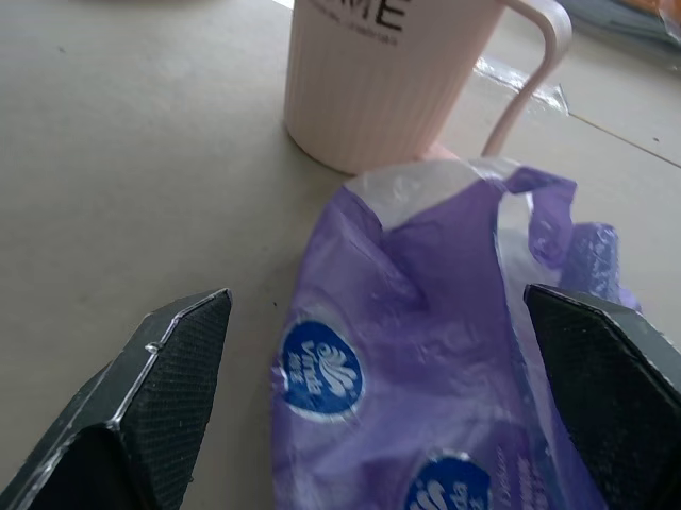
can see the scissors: false
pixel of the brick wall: not in this picture
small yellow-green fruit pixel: no small yellow-green fruit in view
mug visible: true
